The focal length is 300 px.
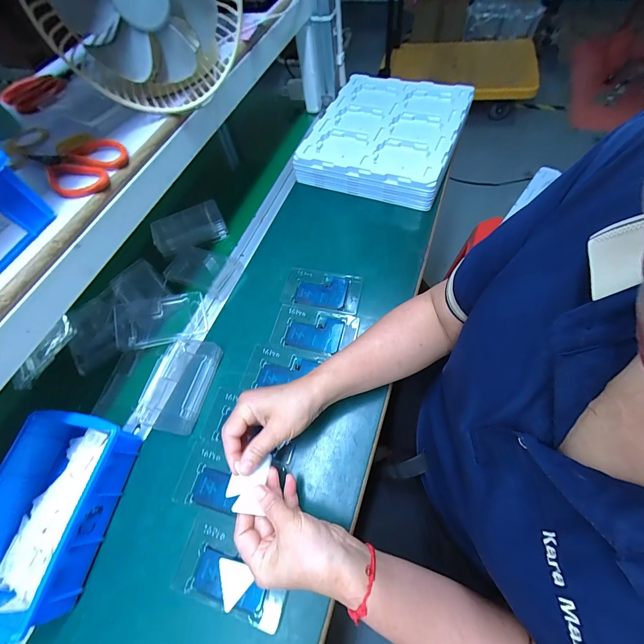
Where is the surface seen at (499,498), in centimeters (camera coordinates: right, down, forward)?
(13.6, 13.5, 23.0)

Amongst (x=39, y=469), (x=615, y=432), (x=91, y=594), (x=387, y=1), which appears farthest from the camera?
(x=387, y=1)

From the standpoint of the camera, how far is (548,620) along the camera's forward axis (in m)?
0.189

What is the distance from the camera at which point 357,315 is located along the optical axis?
475 mm

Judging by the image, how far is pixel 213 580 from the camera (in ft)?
1.097

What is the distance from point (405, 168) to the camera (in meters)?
0.546

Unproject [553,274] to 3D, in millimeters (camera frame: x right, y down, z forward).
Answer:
(172, -35, 223)

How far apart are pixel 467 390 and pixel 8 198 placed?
442 millimetres

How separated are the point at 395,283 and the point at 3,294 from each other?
18.40 inches

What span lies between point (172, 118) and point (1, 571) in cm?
58.0

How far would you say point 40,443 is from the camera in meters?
0.396

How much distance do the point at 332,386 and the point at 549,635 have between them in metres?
0.237

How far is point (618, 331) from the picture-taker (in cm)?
16.8

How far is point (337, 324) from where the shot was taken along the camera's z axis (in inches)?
18.41

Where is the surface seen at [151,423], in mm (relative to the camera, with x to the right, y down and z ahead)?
(-238, 143, 422)

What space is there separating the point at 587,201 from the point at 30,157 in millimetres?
547

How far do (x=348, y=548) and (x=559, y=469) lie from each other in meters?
0.201

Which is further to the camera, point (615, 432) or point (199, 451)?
point (199, 451)

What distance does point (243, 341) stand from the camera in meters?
0.472

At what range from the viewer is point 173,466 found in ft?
1.296

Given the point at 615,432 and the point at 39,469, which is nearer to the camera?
the point at 615,432

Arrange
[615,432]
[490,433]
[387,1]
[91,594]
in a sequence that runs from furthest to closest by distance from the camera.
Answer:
[387,1] → [91,594] → [490,433] → [615,432]

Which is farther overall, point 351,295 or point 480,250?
point 351,295
